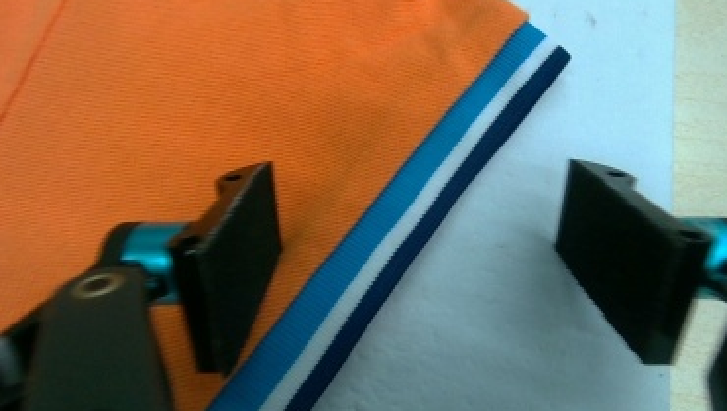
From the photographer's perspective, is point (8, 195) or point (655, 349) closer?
point (655, 349)

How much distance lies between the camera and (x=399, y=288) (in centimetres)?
10.1

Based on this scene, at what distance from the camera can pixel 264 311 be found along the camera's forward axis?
0.287ft

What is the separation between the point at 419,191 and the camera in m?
0.10

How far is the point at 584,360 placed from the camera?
92 mm

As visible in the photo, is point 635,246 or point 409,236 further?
point 409,236

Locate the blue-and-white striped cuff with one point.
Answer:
(401, 264)

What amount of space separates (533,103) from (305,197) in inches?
2.63

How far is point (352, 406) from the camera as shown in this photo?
0.09 metres

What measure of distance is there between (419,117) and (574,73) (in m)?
0.05

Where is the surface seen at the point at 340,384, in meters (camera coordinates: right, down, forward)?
(-0.005, 0.039, 0.094)

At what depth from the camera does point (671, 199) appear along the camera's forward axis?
10.6cm

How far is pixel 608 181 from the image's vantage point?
0.08 meters

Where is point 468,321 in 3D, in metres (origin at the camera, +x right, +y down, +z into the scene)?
(0.024, 0.027, 0.097)

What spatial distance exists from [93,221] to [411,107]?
0.273ft

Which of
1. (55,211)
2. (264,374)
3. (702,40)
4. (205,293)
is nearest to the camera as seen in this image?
(205,293)

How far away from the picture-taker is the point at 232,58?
0.12 m

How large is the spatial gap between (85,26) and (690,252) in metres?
0.16
